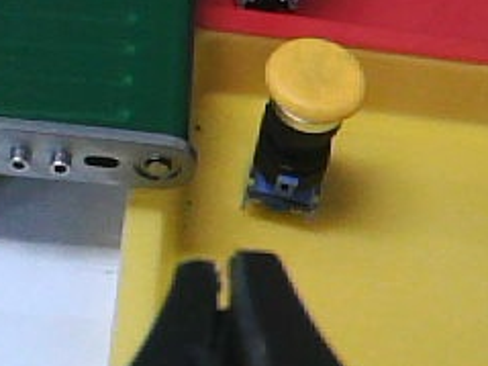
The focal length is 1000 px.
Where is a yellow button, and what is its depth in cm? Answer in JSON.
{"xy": [311, 74], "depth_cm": 36.4}
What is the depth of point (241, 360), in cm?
9.2
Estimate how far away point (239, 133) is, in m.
0.44
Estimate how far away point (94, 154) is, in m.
0.35
